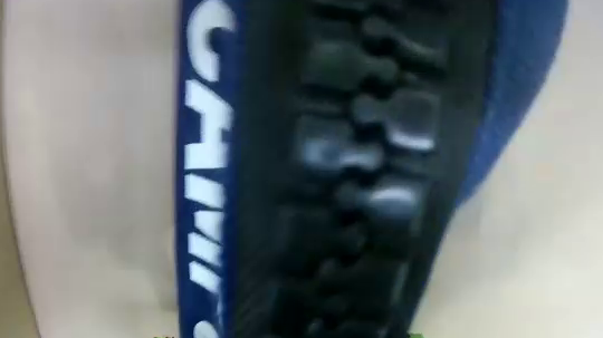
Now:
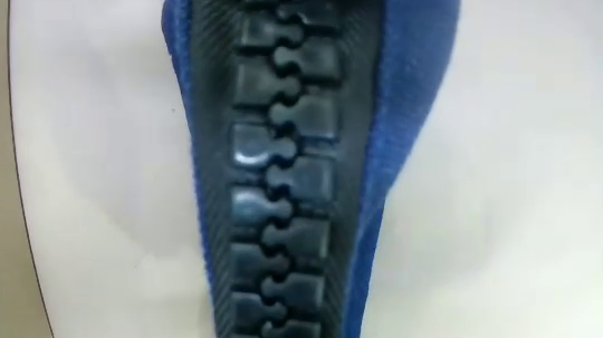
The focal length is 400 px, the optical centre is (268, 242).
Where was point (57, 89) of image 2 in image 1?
[52, 36]
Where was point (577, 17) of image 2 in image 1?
out of view
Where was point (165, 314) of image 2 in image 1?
[155, 297]
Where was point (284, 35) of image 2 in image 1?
moved
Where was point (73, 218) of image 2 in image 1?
[59, 183]
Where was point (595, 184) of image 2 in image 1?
out of view
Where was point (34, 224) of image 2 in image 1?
[16, 187]
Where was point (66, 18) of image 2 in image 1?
out of view
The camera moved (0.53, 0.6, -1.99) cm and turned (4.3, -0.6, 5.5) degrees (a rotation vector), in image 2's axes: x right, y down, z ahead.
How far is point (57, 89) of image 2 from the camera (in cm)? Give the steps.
Same point in image 1: (52, 36)
Lens distortion: too large to triangulate
Estimated depth: about 13.0 cm
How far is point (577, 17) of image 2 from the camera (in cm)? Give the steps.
Same point in image 1: out of view, so can't triangulate
Estimated depth: about 11.5 cm
